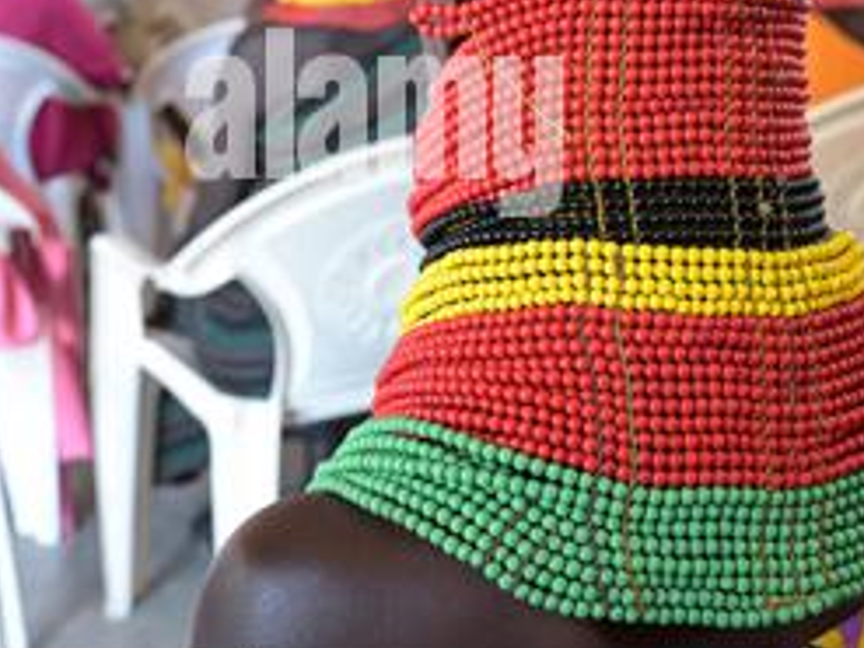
What is the depth value of the white plastic chair at x=313, y=320? 3.38 m
1.1 m — is the spot at x=442, y=534 closer than that to the camera? Return a boolean. false
depth from camera for the spot at x=830, y=5 3.81 m
Please tell me the depth of the spot at x=323, y=555 as seen from the camera. 2.01 m
What is the depth value of the spot at x=799, y=309? 2.07 m
